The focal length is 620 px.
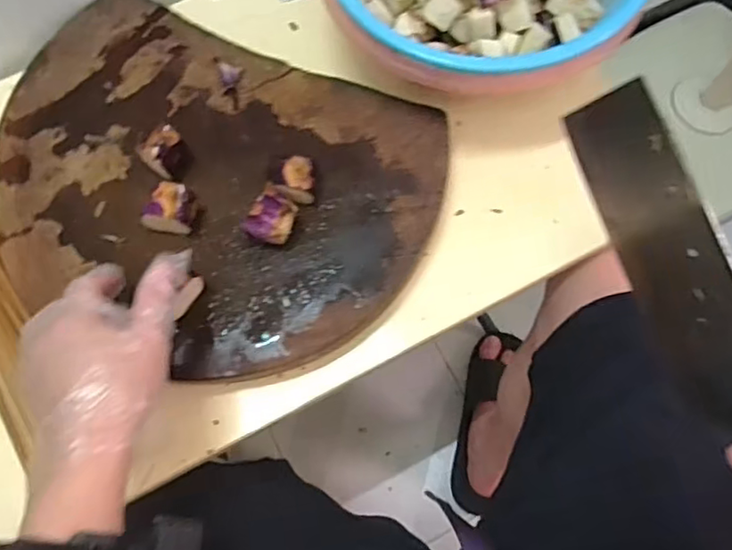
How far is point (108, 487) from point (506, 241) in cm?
36.4

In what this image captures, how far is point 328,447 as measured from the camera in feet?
3.140

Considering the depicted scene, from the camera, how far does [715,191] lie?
1081 millimetres

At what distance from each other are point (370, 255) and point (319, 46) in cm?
22.8

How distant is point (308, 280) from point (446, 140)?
0.547 feet

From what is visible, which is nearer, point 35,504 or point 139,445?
point 35,504

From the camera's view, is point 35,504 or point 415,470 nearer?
point 35,504

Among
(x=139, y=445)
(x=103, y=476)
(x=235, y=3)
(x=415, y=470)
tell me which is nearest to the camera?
(x=103, y=476)

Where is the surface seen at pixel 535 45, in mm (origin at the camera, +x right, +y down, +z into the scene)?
(136, -186, 504)

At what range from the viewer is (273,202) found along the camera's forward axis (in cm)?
46.1

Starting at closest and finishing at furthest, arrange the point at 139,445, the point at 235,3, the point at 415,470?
the point at 139,445, the point at 235,3, the point at 415,470

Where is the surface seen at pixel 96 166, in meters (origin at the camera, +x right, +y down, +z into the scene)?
(-0.228, -0.091, 0.511)

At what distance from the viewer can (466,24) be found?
1.643ft

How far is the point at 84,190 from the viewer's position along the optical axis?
504 millimetres

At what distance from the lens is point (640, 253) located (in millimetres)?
375

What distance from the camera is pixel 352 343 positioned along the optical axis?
0.481 meters

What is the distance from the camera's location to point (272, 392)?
1.632 ft

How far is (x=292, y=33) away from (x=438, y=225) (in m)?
0.236

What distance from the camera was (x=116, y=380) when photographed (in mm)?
358

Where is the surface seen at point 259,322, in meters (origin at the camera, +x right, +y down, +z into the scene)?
(-0.084, 0.037, 0.472)

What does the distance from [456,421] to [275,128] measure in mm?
615

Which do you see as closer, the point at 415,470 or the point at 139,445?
the point at 139,445

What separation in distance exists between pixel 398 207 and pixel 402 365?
1.733 ft
